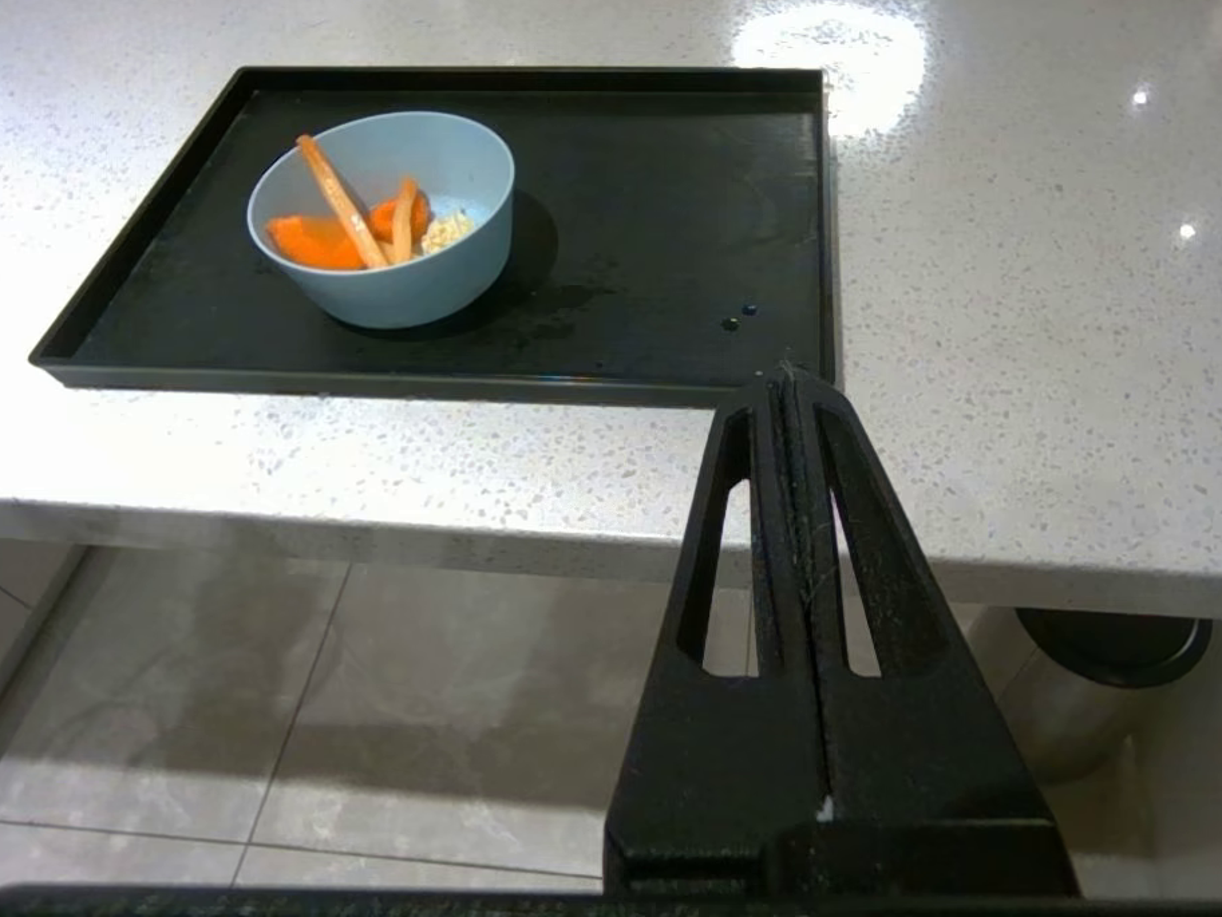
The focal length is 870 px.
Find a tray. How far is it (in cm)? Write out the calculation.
Location: (664, 289)
Opposite edges: (120, 234), (832, 238)
Size in pixels = √((832 - 120)² + (238 - 234)²) = 712 px
Real size ≈ 33.6 cm
Depth = focal length × real size / size in pixels = 870 × 33.6 / 712 = 41.1 cm
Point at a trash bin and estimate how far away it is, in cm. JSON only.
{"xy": [1080, 667], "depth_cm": 85.5}
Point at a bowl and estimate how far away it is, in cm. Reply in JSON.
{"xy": [432, 145], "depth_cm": 42.3}
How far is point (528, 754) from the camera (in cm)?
111.1
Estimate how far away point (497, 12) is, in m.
0.545
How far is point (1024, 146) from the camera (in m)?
0.468
